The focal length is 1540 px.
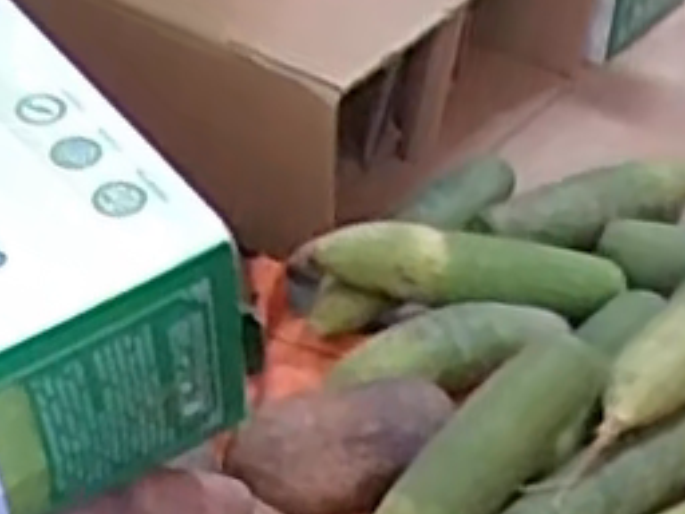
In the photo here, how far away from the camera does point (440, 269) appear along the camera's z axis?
3.552 feet

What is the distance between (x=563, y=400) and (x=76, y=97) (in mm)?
344

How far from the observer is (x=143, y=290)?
736mm

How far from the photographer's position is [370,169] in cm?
125.5

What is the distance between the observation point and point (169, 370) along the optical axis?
2.565 feet

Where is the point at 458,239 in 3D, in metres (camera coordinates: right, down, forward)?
(0.079, -0.011, 1.081)

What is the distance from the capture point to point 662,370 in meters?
0.989

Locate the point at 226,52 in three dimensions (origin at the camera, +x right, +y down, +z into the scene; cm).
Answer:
(-8.2, -14.3, 108.8)

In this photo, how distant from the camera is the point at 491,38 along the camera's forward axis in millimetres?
1364

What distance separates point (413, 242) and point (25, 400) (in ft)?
1.357

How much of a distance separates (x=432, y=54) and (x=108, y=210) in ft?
1.437

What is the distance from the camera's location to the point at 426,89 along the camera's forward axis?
120.9 cm

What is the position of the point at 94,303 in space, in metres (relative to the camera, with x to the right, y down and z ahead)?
(-0.118, 0.022, 0.727)

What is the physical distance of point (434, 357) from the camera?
41.12 inches

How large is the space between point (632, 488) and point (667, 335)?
0.102 meters

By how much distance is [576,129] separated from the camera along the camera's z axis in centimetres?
138.4
